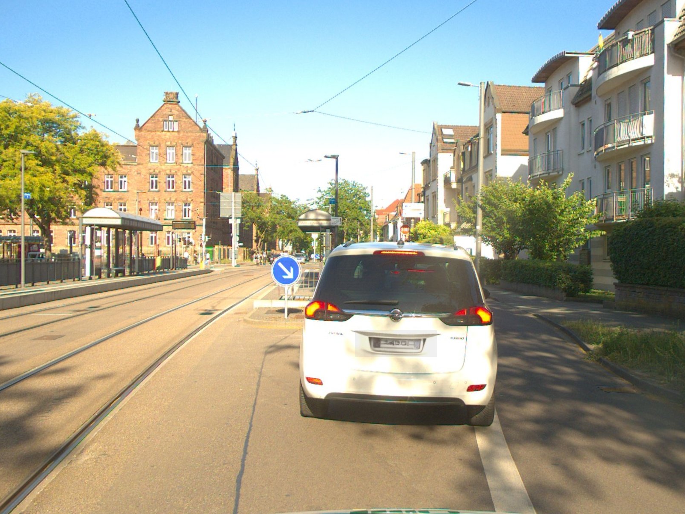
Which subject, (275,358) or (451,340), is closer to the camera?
(451,340)

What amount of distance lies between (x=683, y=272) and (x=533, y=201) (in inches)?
544

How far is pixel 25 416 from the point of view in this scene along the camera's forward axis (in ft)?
22.2

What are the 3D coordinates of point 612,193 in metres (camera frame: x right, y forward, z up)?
(11.52, 29.05, 2.56)

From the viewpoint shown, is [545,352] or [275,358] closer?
[275,358]

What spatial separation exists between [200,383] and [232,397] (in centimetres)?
92

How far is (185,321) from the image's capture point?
15.8 meters

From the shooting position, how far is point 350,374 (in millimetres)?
5784

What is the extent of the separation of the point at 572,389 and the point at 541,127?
31715 mm

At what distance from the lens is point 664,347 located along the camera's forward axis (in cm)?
831

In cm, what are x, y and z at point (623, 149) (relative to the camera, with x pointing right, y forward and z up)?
(1122, 2712, 409)

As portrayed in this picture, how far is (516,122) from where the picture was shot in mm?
49421

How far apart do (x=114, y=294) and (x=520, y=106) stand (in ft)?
112

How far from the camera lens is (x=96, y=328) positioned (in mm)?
14328

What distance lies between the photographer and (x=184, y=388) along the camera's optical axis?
7.98 meters

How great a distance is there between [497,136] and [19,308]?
3741 centimetres

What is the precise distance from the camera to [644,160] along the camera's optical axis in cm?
2635

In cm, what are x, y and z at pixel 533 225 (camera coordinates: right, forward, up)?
(819, 2930, 128)

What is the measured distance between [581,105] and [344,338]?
1230 inches

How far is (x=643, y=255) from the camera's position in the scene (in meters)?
17.2

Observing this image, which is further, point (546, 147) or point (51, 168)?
point (51, 168)

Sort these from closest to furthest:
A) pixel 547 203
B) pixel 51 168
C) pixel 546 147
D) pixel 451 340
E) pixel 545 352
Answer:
1. pixel 451 340
2. pixel 545 352
3. pixel 547 203
4. pixel 546 147
5. pixel 51 168

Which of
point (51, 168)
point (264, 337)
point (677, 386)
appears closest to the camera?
point (677, 386)
